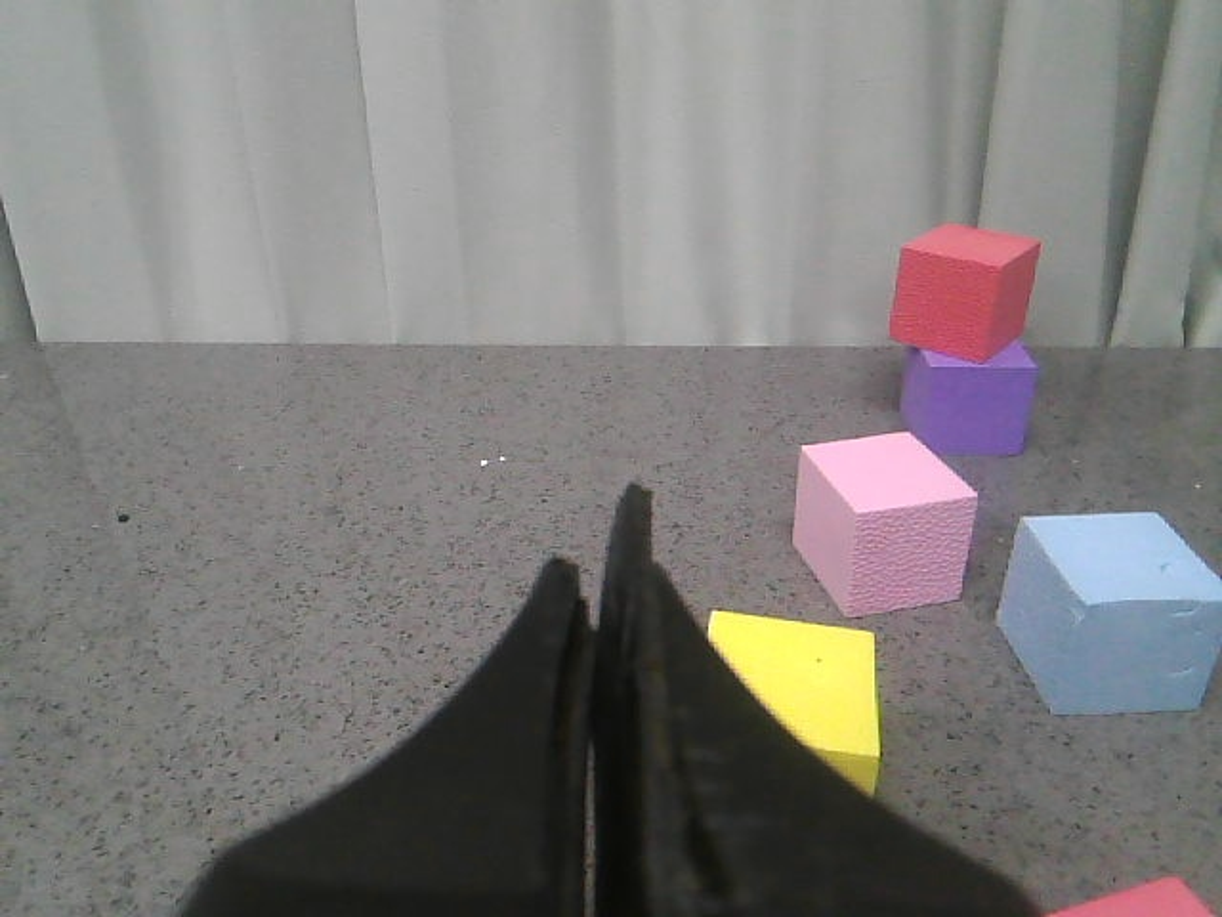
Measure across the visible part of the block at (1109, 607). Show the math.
Physical size: about 8.2 cm
Edges: (1109, 514), (1109, 713)
Size in the image = 713 - 514 = 199 px
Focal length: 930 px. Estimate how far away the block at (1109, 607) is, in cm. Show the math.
Distance from the camera = focal length * physical size / size in the image = 930 * 8.2 / 199 = 38.3 cm
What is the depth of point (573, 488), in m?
0.550
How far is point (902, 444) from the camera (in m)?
0.469
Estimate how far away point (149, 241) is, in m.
0.722
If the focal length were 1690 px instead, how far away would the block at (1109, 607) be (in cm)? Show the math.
Distance from the camera = focal length * physical size / size in the image = 1690 * 8.2 / 199 = 69.6 cm
